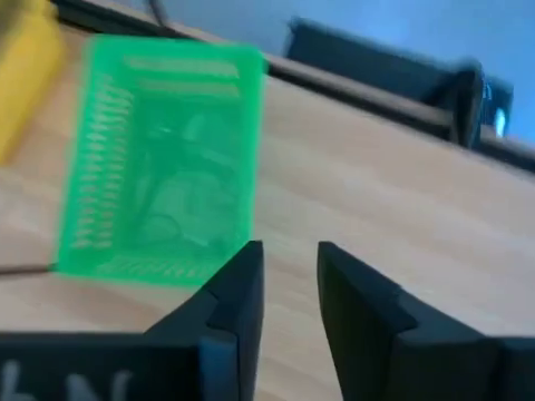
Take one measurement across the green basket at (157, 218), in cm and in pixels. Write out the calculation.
Actual size ≈ 11.5 cm
Opposite edges: (74, 152), (255, 171)
Apparent size = √((255 - 74)² + (171 - 152)²) = 182 px
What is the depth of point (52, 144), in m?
0.329
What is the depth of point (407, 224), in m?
0.284
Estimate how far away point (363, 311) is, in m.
0.069
